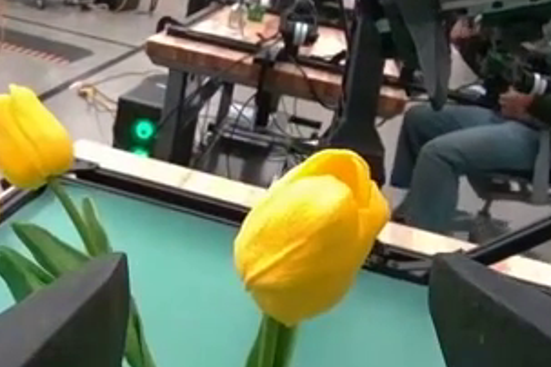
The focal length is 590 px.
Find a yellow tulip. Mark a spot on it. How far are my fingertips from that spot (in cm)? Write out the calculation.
Where the fingertips would meet: pixel (287, 284), depth ≈ 11.0 cm
Yellow tulip: pixel (315, 220), depth ≈ 13.9 cm
Ahead = object depth - fingertip depth = 13.9 - 11.0 = 2.9 cm
Right of the fingertips ≈ 0.9 cm
Down from the fingertips ≈ -1.0 cm
Total distance = √(ahead² + right² + down²) = √(2.9² + 0.9² + (-1.0)²) = 3.2 cm
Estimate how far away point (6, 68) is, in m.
3.912
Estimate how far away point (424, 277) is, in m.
0.729
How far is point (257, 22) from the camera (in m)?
2.130
